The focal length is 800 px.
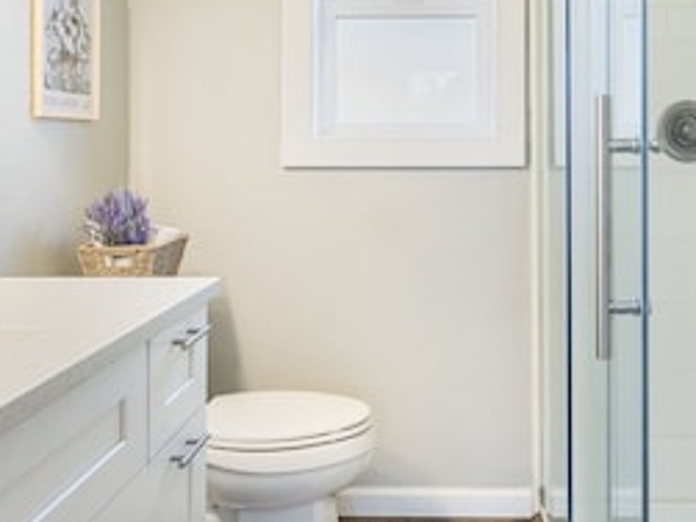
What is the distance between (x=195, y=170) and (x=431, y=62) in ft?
2.65

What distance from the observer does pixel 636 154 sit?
1.38 m

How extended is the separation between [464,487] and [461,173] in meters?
0.97

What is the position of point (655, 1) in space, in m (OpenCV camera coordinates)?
(0.79, -0.66, 1.90)

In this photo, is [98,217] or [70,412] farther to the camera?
[98,217]

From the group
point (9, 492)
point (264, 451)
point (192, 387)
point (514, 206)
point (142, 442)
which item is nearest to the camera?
point (9, 492)

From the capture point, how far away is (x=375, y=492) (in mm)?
2580

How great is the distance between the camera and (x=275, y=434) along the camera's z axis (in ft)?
6.67

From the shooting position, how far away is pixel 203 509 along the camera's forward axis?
5.50 feet

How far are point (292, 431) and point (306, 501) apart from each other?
0.18m

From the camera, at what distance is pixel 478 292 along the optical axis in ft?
8.11

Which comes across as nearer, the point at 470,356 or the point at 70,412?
the point at 70,412

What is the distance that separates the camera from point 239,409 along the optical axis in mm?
2217

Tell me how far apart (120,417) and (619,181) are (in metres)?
0.92

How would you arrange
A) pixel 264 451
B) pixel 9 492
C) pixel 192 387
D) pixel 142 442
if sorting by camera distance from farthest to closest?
pixel 264 451, pixel 192 387, pixel 142 442, pixel 9 492

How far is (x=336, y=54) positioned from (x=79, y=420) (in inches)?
66.2

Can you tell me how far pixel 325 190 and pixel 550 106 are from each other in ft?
2.44

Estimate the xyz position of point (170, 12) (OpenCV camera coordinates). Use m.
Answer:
(-0.54, -0.78, 2.52)

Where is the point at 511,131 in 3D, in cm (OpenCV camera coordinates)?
(51, -40, 239)

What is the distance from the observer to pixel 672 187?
2.00 metres

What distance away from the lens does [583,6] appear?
5.80 ft

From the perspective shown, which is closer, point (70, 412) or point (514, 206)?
point (70, 412)

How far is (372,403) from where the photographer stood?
256 cm
